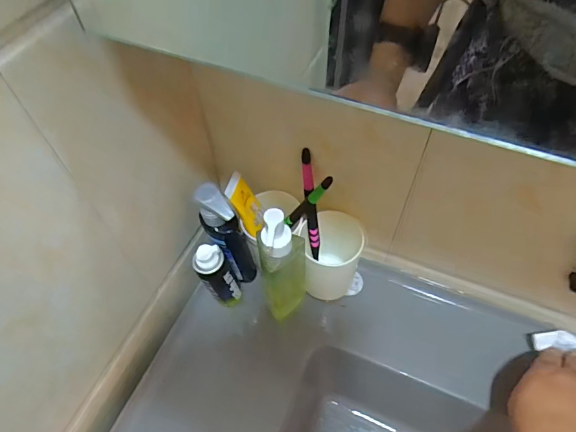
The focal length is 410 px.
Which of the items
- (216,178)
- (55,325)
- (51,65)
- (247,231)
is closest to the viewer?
(51,65)

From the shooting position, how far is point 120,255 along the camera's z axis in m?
0.373

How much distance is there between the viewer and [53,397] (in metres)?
0.353

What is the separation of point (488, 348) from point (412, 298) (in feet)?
0.320

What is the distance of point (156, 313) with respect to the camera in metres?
0.464

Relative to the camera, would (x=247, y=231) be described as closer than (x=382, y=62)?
Yes

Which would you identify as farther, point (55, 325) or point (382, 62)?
point (382, 62)

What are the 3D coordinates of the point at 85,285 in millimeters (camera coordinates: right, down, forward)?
(-164, 57, 338)

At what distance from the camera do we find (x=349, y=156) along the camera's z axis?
0.385m

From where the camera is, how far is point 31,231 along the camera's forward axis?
26.2 centimetres

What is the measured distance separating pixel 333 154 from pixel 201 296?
22.4 centimetres

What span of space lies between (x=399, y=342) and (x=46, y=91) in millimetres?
425

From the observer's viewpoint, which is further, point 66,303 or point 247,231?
point 247,231

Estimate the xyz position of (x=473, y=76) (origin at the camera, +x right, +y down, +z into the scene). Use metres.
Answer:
(0.315, -0.236, 0.701)

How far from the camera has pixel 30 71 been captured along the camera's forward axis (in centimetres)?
22.7

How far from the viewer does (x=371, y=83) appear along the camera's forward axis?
64.3 centimetres

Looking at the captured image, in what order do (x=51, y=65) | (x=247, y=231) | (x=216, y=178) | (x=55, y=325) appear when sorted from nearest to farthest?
(x=51, y=65) < (x=55, y=325) < (x=247, y=231) < (x=216, y=178)

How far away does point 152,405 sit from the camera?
0.430 m

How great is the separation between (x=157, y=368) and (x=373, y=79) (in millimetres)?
503

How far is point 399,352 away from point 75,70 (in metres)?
0.426

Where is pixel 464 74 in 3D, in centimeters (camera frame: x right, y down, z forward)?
(30.9, -24.7, 72.2)

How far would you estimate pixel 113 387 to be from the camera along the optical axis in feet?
1.415

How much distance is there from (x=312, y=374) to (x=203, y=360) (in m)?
0.124
